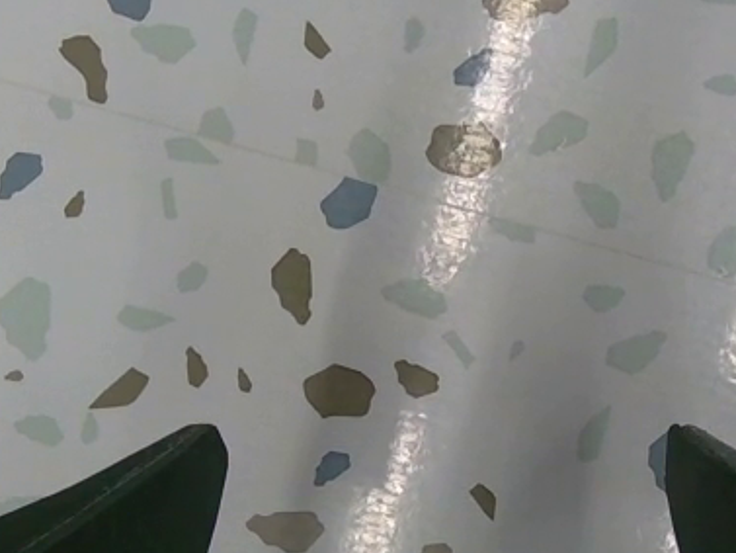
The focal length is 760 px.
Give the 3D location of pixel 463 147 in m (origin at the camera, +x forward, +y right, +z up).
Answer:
(0.195, 0.025, 0.033)

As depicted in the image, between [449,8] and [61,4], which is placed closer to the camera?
[449,8]

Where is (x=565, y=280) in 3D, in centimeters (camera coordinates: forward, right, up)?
(19.0, 5.0, -0.1)

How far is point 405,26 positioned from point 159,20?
0.07 m

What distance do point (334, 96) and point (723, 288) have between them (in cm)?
11.1

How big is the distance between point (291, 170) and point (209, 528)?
0.317ft

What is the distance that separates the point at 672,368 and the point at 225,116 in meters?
0.13

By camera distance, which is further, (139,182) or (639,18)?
(139,182)

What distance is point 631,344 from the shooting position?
186 mm

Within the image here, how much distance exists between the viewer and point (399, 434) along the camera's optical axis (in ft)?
0.66

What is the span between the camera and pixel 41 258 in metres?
0.22

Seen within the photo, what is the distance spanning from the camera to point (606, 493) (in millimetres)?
188

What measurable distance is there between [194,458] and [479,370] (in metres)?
0.08

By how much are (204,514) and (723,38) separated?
0.16 metres

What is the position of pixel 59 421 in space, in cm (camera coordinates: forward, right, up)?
(22.1, -8.4, -4.0)

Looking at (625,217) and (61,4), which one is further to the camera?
(61,4)

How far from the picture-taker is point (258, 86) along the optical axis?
207 millimetres

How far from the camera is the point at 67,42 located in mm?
219

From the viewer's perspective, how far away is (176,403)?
8.41 inches

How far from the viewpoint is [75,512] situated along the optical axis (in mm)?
102

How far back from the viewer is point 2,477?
225 mm
